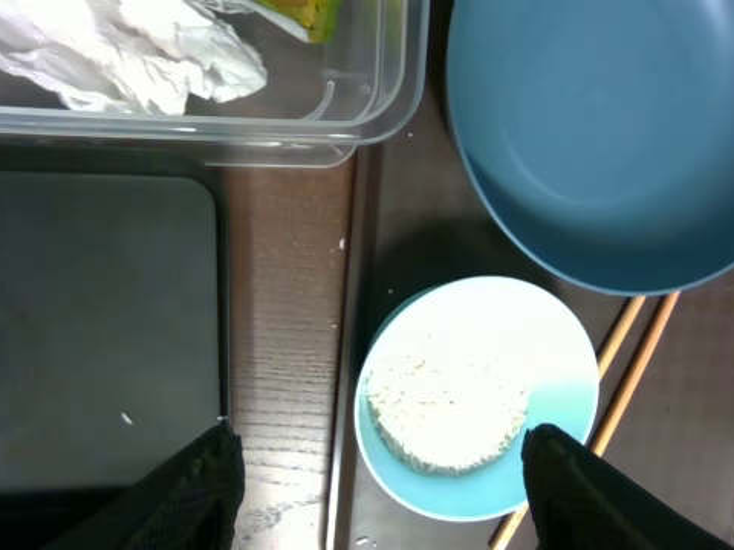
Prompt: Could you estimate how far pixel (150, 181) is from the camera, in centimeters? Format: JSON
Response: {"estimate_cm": 23.3}

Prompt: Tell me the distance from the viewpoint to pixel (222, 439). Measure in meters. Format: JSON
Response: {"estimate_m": 0.087}

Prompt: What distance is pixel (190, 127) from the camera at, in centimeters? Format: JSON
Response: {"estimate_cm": 14.2}

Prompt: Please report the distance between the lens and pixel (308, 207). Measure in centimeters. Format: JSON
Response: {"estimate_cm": 25.0}

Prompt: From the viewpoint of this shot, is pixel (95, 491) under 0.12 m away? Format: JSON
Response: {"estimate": false}

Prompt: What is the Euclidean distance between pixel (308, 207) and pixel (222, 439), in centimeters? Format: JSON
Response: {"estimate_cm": 17.4}

